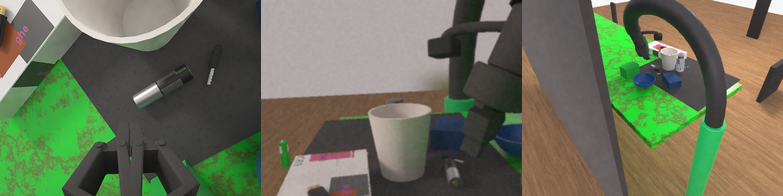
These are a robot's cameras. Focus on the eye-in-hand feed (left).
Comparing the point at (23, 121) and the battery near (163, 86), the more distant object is the point at (23, 121).
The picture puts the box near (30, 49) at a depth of 156 millimeters.
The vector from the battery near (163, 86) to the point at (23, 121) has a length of 221 millimeters.
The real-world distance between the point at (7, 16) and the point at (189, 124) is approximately 239 millimeters.
